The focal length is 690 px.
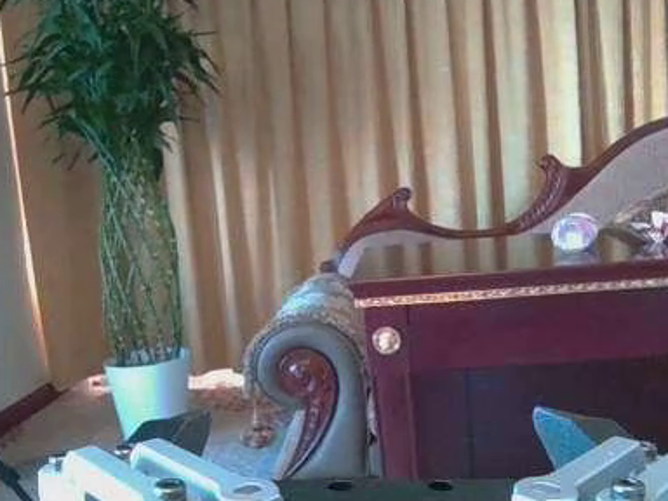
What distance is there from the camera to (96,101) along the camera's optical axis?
2.451m

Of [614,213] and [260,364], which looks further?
[614,213]

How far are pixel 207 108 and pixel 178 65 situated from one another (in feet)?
1.965

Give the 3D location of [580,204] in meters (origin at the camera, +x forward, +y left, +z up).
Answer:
(2.526, -0.911, 0.171)

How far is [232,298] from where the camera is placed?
330.2 centimetres

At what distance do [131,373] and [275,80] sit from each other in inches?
57.99

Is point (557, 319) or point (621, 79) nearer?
point (557, 319)

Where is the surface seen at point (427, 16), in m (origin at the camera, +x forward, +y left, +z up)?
(3.076, -0.417, 1.048)

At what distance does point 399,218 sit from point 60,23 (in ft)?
4.626

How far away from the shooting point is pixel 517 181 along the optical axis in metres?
3.118

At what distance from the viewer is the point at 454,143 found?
122.98 inches

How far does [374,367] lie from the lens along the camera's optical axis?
1.085m

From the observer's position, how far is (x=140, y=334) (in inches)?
106.69

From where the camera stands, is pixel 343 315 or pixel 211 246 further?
pixel 211 246

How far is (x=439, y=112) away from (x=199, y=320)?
1.504 m

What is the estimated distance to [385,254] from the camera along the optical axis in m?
1.330

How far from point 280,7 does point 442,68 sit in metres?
0.785

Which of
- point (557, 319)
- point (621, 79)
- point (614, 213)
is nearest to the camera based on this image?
point (557, 319)

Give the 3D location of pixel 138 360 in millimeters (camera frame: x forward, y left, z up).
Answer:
(2652, 758, -429)

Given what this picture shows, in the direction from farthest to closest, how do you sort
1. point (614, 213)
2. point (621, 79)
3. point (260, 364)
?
point (621, 79) → point (614, 213) → point (260, 364)

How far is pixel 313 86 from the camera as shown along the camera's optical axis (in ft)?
10.358

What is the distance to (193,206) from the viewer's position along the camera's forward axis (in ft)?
10.707

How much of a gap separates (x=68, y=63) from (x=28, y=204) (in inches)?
44.79
